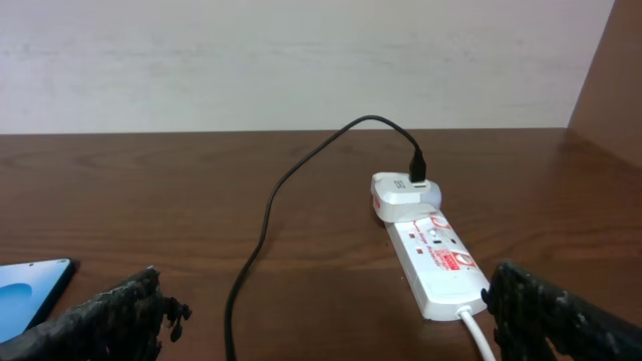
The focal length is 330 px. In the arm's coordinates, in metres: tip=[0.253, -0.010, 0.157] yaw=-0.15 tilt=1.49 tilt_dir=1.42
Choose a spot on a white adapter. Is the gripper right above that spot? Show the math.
White adapter: pixel (401, 193)
Spot straight below the gripper: below the image
Gap right in the image ≈ 0.087 m
Gap up in the image ≈ 0.226 m
Image right, in the arm's axes = (cos(yaw), sin(yaw)) = (cos(-0.15), sin(-0.15)) = (0.989, -0.149)
Image up, in the arm's axes = (-sin(yaw), cos(yaw)) = (0.149, 0.989)
Move = gap right * image right + gap up * image up = 0.087 * (0.989, -0.149) + 0.226 * (0.149, 0.989) = (0.120, 0.211) m
Target = tip + move = (0.253, -0.010) + (0.120, 0.211) = (0.373, 0.201) m
Distance to move = sqrt(0.120^2 + 0.211^2) = 0.243 m
Lined up (within 0.02 m)? 0.243 >= 0.02, so no
